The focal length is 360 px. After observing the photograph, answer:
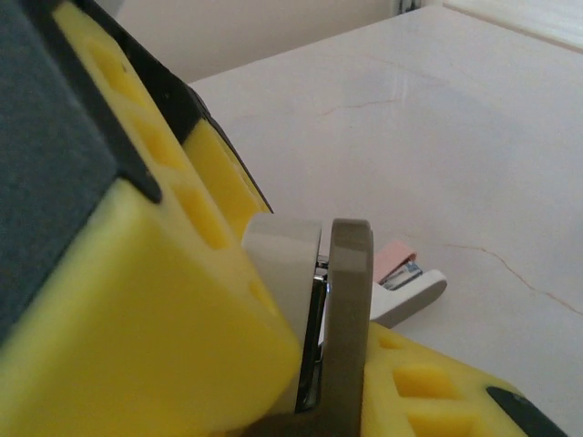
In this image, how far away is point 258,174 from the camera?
0.336m

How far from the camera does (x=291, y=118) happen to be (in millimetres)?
395

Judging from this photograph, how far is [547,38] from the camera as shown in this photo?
0.445 m

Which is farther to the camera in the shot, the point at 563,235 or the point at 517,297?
the point at 563,235

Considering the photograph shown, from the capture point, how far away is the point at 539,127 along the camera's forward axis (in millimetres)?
328

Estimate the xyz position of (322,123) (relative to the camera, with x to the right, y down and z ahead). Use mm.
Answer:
(34, -101, 381)

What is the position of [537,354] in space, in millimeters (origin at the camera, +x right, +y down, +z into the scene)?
(138, 76, 197)

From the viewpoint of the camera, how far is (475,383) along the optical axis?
63 mm

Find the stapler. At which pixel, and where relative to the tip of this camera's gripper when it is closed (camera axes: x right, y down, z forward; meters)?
[351,300], offset (0.010, -0.019, -0.030)

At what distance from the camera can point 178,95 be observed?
0.103 meters

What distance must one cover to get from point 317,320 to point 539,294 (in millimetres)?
213

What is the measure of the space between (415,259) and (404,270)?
3.4 cm

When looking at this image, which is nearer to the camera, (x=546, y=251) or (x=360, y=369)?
(x=360, y=369)

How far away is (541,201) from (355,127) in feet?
0.579

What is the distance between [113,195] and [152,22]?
21.86 inches

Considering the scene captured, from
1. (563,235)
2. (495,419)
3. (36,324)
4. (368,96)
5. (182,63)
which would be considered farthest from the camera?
(182,63)

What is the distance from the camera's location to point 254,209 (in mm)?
100

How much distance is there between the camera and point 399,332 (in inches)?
8.54
